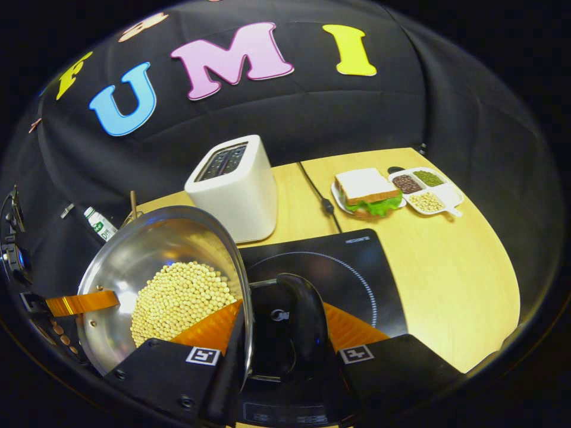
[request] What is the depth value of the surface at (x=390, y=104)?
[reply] Somewhere near 55.7 cm.
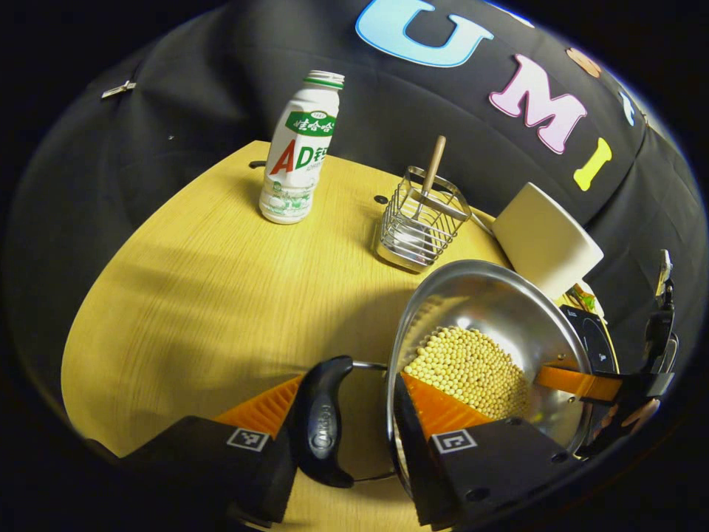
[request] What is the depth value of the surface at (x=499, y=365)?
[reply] Somewhere near 20.1 cm.
